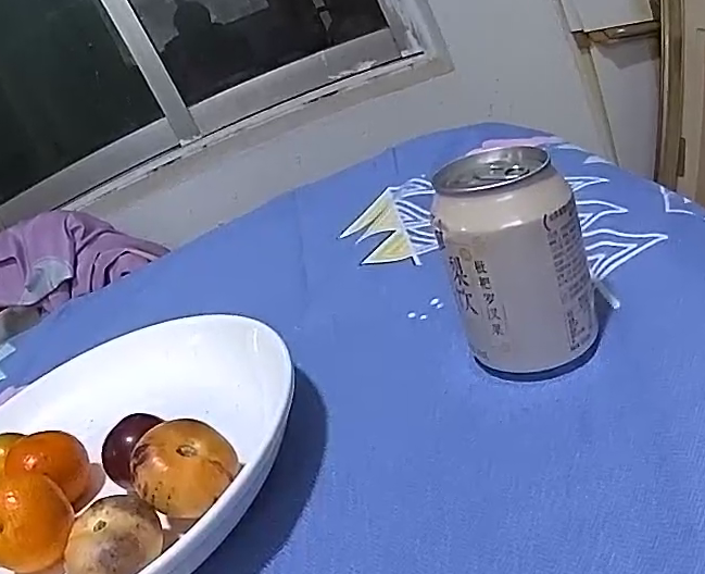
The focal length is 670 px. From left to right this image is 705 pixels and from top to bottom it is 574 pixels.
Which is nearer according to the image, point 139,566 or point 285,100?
point 139,566

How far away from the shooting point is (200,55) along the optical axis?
142.9 cm

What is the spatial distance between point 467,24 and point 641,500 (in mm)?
1321

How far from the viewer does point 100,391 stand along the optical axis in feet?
1.32

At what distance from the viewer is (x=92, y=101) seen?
144.1 centimetres

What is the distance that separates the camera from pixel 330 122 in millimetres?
1403

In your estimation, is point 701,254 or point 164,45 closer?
point 701,254

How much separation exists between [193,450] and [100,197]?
4.287 feet

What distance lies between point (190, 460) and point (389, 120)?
4.084 feet

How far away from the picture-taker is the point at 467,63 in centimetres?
138.6

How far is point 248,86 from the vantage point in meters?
1.46

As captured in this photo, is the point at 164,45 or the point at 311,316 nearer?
the point at 311,316

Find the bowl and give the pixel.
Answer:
(239,377)

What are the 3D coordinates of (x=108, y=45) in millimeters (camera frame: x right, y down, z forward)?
(-512, -579, 1393)

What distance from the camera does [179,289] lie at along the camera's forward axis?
54.2 centimetres

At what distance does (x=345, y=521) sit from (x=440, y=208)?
135 millimetres

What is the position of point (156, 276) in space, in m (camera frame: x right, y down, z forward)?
(-0.174, -0.013, 0.590)

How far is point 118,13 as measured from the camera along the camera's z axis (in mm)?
1340
